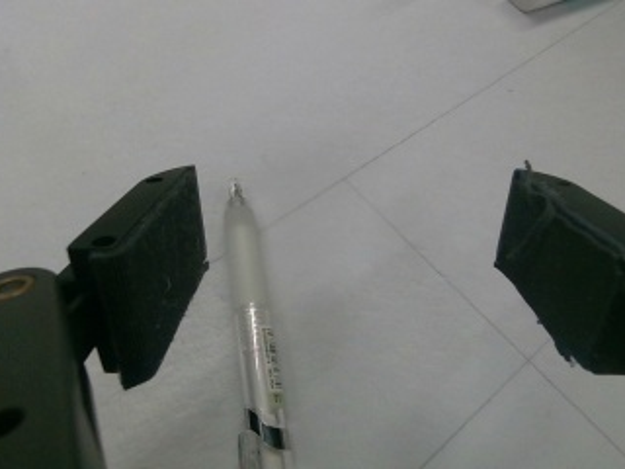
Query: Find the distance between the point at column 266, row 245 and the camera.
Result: I'd estimate 16 centimeters.
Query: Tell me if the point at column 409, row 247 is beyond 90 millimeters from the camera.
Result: yes
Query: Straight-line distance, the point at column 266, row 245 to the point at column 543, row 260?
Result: Just about 10 centimeters.
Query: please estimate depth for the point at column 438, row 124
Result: I'd estimate 19 centimeters.
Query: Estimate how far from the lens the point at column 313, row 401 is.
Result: It's about 13 centimeters away.
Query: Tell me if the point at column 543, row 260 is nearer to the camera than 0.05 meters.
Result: no
